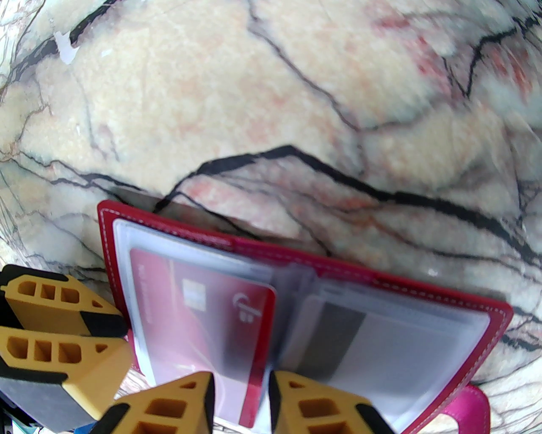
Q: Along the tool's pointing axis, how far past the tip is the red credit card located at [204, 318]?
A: 0.8cm ahead.
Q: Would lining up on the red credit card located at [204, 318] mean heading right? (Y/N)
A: N
